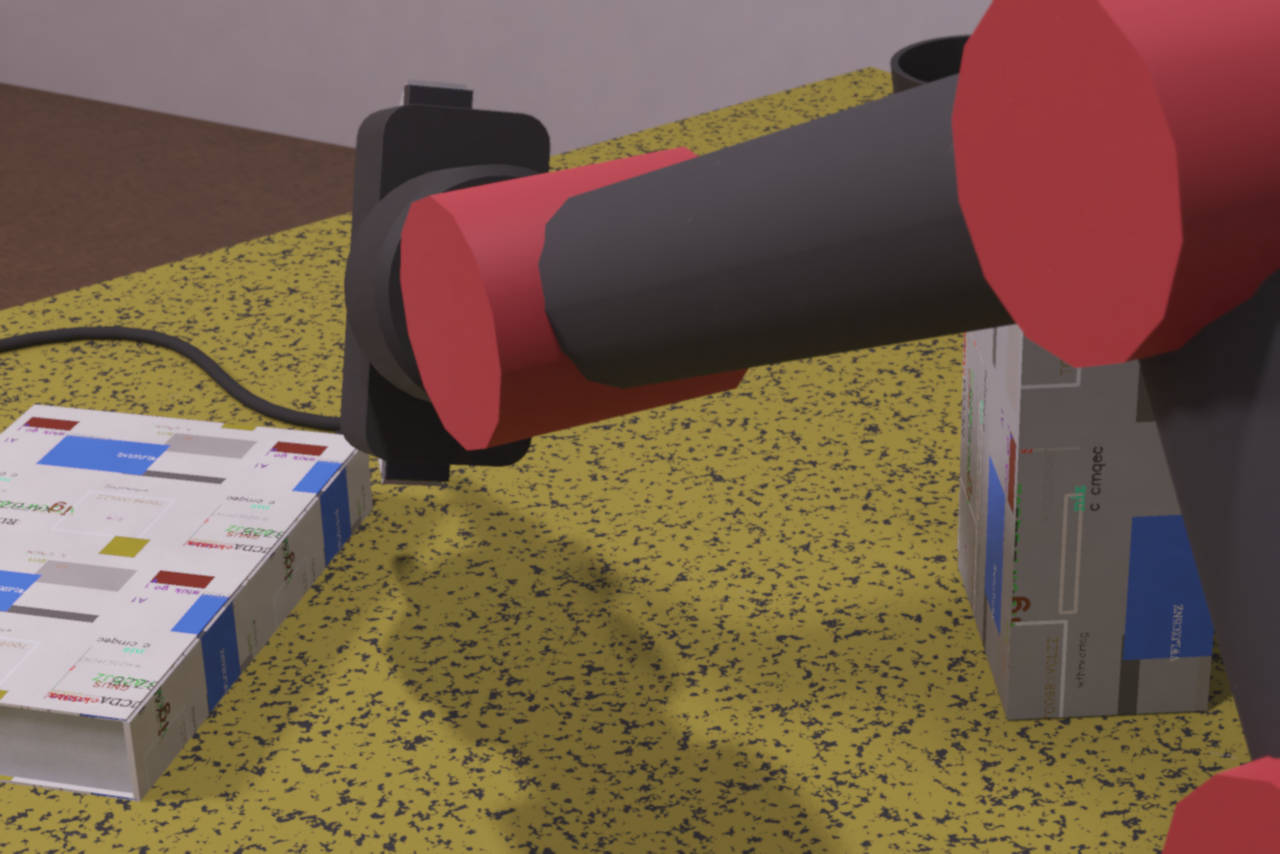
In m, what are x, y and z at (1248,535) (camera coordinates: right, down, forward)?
(0.093, 0.017, 0.384)

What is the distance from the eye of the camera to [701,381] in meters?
0.598

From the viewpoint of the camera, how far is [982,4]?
330.0 cm

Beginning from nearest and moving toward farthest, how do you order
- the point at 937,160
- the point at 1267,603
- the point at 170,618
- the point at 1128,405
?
the point at 1267,603
the point at 937,160
the point at 1128,405
the point at 170,618

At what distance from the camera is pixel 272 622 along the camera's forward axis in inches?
31.67

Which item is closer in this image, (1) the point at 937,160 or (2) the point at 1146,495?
(1) the point at 937,160

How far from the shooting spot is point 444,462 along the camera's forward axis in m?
0.716

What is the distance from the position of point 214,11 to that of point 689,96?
2.857 ft

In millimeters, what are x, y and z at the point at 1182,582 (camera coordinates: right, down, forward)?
(157, 45, 729)

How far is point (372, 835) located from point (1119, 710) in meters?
0.223

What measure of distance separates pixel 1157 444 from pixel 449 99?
0.752 feet

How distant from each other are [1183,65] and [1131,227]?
1.00 inches

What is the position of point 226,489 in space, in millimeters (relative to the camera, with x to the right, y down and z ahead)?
(-138, 21, 838)

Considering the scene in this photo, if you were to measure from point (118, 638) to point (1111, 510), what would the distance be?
0.294 m

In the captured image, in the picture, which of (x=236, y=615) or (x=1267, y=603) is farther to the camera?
(x=236, y=615)

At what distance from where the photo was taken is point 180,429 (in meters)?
0.881

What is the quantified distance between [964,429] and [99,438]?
30.0cm

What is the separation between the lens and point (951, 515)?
2.840 feet

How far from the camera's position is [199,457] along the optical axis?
860 millimetres

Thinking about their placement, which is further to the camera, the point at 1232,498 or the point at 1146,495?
the point at 1146,495

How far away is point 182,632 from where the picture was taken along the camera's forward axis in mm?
753

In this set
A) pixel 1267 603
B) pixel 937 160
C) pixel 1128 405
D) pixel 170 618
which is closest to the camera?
pixel 1267 603

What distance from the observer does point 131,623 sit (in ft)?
2.490
